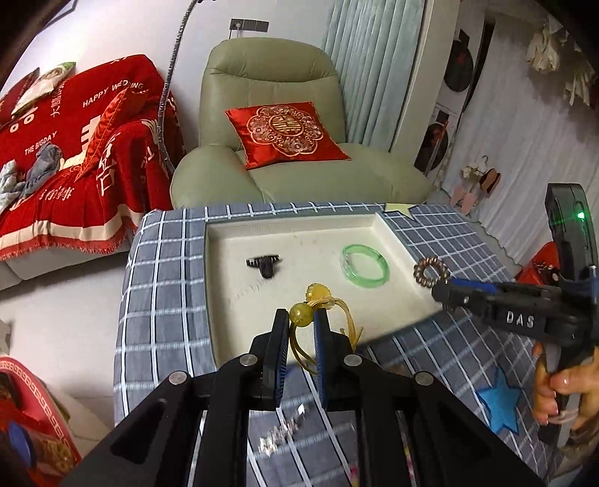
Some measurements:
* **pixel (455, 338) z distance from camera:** 26.3 cm
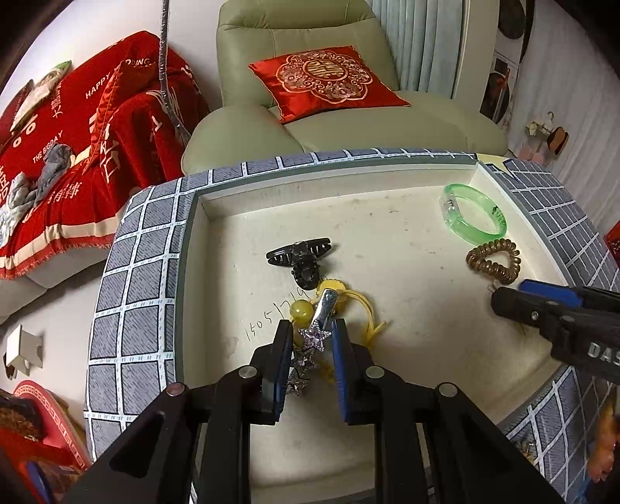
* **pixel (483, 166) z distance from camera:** 19.6 cm
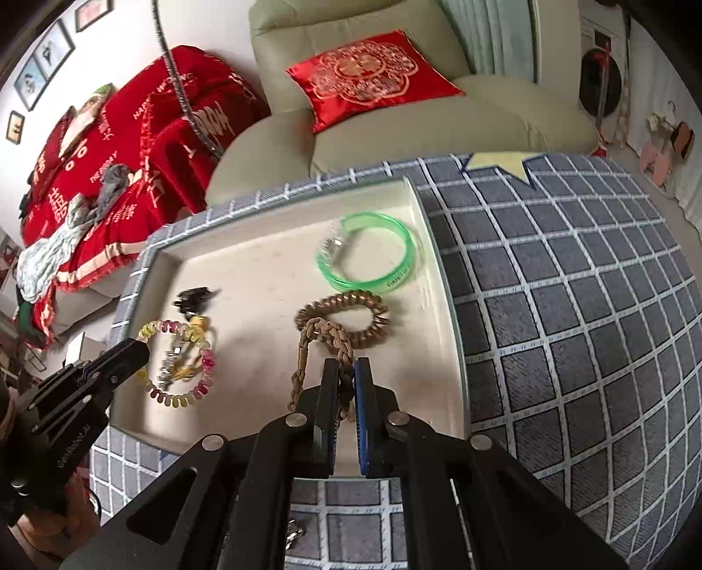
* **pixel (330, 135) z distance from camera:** 55.7 cm
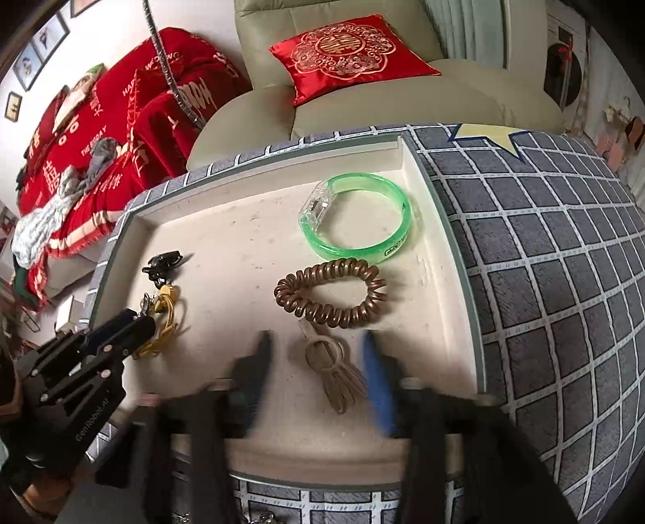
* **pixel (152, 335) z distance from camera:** 14.9 cm
